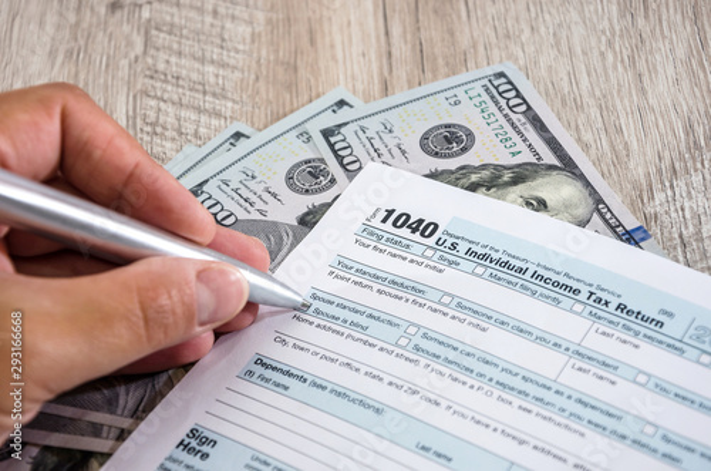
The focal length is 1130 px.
how far away is the hundred dollar bill near x=481, y=147 from the camera in this shot
Measure in cm. Leave out the unit.

33.0

